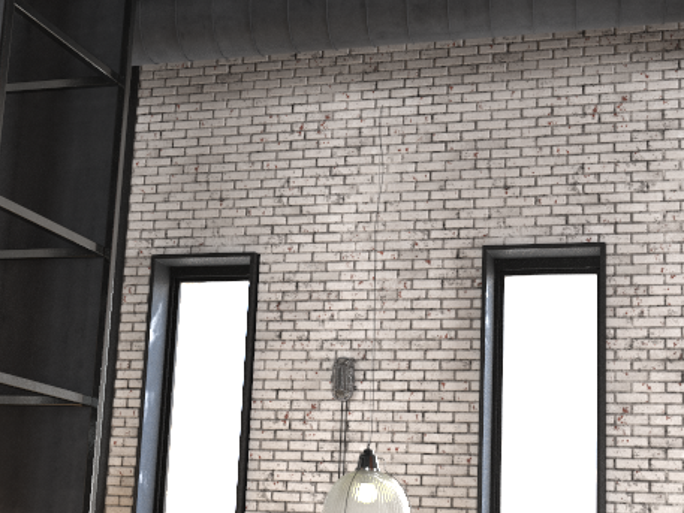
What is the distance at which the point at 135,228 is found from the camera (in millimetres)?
9716

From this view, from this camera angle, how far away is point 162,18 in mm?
8102

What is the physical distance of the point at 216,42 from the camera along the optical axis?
319 inches

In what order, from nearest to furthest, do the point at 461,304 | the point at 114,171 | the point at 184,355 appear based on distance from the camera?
the point at 114,171 < the point at 461,304 < the point at 184,355

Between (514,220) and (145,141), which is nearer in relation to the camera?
(514,220)

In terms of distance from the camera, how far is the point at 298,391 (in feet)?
29.7

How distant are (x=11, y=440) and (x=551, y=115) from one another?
478cm

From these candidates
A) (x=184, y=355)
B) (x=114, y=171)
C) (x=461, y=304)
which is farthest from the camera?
(x=184, y=355)

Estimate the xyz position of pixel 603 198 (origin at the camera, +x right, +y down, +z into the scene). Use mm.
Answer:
(1711, -382, 8732)

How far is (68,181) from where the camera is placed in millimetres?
5698

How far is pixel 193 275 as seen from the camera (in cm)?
974

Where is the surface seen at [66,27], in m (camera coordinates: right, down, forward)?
(-1.23, -1.02, 5.88)

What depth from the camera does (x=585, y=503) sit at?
8627 mm

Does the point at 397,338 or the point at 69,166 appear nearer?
the point at 69,166

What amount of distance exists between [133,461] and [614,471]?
3.31 metres

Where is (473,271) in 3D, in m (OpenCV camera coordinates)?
(0.88, 0.10, 8.88)

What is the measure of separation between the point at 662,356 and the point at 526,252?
1.12 m

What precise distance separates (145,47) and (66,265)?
2.96 meters

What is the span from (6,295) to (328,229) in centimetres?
388

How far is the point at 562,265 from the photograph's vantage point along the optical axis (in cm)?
893

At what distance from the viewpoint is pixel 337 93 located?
9468mm

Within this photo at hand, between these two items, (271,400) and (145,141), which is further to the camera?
(145,141)

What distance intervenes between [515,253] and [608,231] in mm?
626
